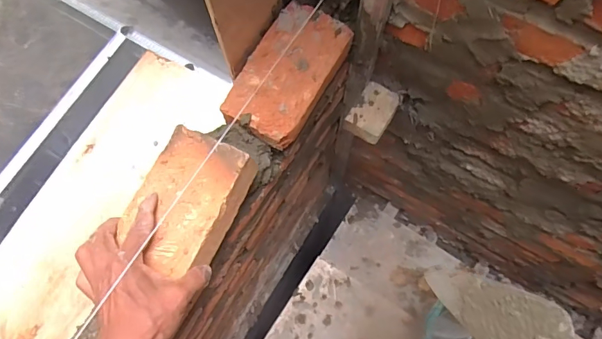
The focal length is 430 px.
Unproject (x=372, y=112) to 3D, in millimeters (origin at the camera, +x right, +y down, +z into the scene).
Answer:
(112, -88, 667)

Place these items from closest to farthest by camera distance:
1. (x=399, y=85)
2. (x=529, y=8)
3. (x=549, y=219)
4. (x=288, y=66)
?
(x=529, y=8)
(x=288, y=66)
(x=399, y=85)
(x=549, y=219)

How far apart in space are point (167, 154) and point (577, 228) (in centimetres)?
70.3

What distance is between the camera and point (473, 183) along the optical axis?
2.690ft

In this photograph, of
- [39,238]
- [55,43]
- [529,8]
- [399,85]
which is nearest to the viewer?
[529,8]

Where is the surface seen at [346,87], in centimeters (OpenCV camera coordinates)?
(7.6, -13.7, 71.7)

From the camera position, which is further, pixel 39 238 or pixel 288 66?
pixel 39 238

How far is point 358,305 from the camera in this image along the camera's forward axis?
116.1 cm

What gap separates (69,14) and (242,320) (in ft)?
3.359

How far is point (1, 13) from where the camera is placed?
1277mm

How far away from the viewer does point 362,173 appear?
1.093 meters

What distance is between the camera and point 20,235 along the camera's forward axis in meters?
1.068

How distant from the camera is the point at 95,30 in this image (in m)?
1.285

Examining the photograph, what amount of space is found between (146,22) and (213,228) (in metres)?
1.102

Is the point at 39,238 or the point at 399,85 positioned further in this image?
the point at 39,238

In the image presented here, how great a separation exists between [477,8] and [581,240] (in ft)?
1.827

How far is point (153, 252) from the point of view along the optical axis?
0.436m

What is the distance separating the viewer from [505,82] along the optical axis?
0.532 metres

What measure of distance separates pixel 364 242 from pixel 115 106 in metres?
0.801

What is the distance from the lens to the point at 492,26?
18.49 inches

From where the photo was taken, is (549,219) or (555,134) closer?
(555,134)

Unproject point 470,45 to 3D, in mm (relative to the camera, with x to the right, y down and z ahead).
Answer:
(200, -147, 510)

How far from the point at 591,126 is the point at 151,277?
0.529 m
